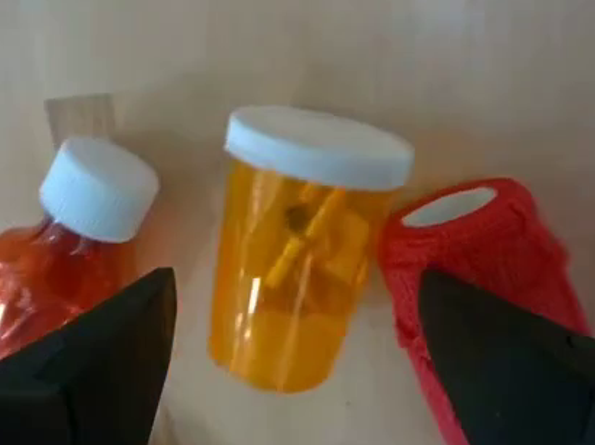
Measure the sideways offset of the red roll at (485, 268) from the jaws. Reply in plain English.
About 1.7 inches to the right.
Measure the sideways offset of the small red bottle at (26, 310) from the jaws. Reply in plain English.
About 2.9 inches to the left.
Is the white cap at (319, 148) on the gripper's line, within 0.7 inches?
no
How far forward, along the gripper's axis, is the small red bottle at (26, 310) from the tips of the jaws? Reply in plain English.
0.6 inches along the approach axis.
